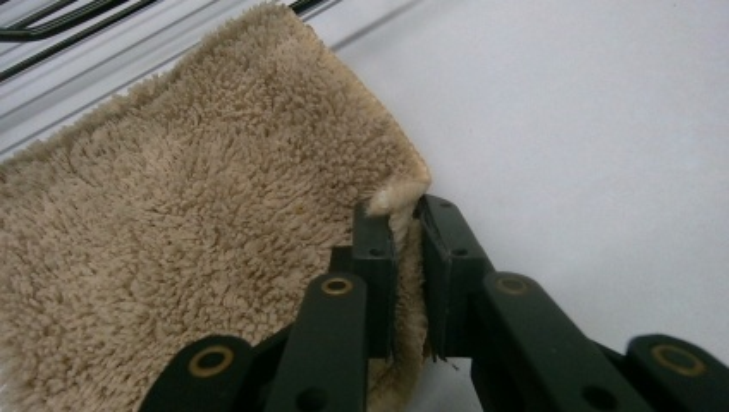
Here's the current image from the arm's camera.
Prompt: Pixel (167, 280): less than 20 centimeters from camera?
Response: Yes

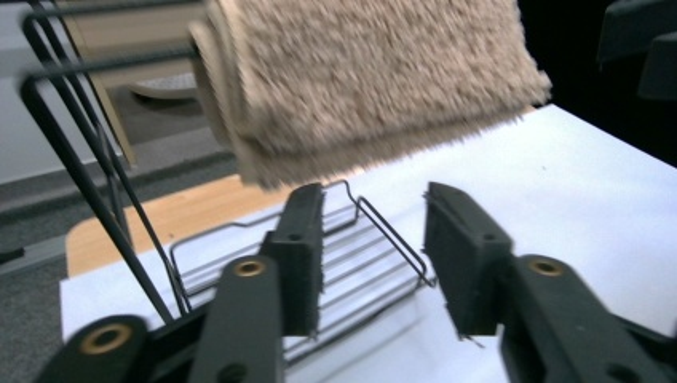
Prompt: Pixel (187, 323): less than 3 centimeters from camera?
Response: No

